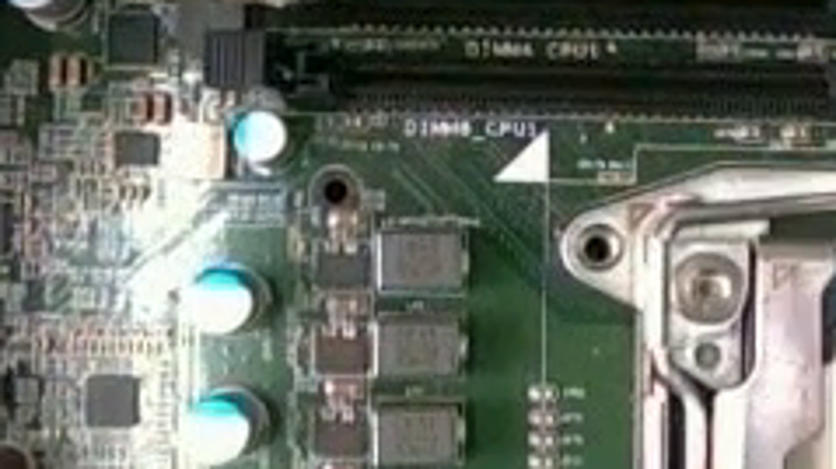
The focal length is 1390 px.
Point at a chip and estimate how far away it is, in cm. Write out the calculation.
Pixel: (418, 260)
Edge pixels: (376, 259), (466, 259)
Size in the image = 466 − 376 = 90 px
Actual size ≈ 1.1 cm
Distance from the camera = focal length × actual size / size in the image = 1390 × 1.1 / 90 = 17.0 cm
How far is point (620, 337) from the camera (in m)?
0.169
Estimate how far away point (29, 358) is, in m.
0.168
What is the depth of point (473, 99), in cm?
16.6
